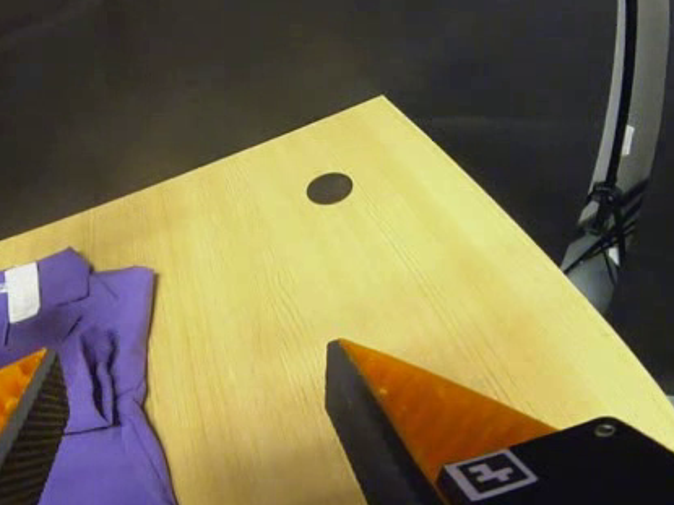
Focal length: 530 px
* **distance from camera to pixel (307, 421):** 40 cm
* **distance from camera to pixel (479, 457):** 9 cm
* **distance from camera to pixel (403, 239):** 53 cm
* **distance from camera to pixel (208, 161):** 68 cm
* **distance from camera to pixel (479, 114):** 73 cm
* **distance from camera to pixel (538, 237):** 99 cm
